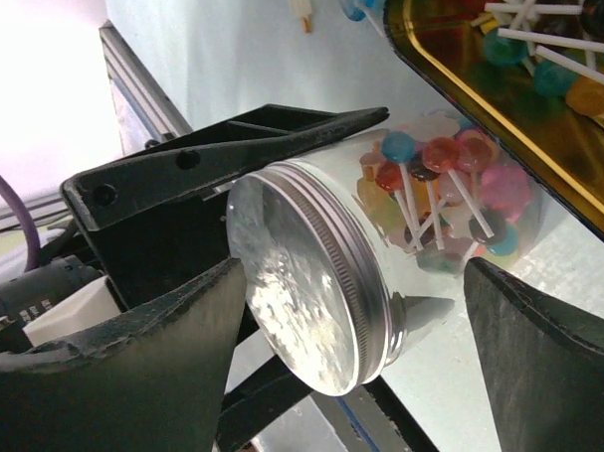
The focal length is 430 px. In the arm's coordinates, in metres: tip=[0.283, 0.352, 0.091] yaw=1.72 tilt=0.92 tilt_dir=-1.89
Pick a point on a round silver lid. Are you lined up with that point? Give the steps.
Round silver lid: at (317, 298)
Where the gripper would land if it went straight down: (352, 265)
Gap right in the picture ~ 0.007 m (measured parallel to the ground, though from here the point appears left of the landing spot)
Gap up in the picture ~ 0.002 m
Picture right, in the arm's axes = (cos(yaw), sin(yaw)) = (cos(1.72), sin(1.72)) = (-0.149, 0.989)
Picture up, in the arm's axes = (-sin(yaw), cos(yaw)) = (-0.989, -0.149)
Move = gap right * picture right + gap up * picture up = 0.007 * (-0.149, 0.989) + 0.002 * (-0.989, -0.149) = (-0.003, 0.007) m
New position = tip + move = (0.283, 0.352) + (-0.003, 0.007) = (0.280, 0.359) m
Length of the move = sqrt((-0.003)**2 + 0.007**2) = 0.008 m
Lined up (within 0.02 m)? 0.008 < 0.02, so yes
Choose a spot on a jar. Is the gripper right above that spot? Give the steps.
Jar: at (355, 275)
Where the gripper would land if it went straight down: (352, 265)
Gap right in the picture ~ 0.019 m
Gap up in the picture ~ 0.014 m (measured parallel to the ground, though from here the point appears below the landing spot)
Picture right, in the arm's axes = (cos(yaw), sin(yaw)) = (cos(1.72), sin(1.72)) = (-0.149, 0.989)
Picture up, in the arm's axes = (-sin(yaw), cos(yaw)) = (-0.989, -0.149)
Move = gap right * picture right + gap up * picture up = 0.019 * (-0.149, 0.989) + 0.014 * (-0.989, -0.149) = (-0.017, 0.017) m
New position = tip + move = (0.283, 0.352) + (-0.017, 0.017) = (0.266, 0.369) m
Length of the move = sqrt((-0.017)**2 + 0.017**2) = 0.024 m
Lined up (within 0.02 m)? 0.024 >= 0.02, so no
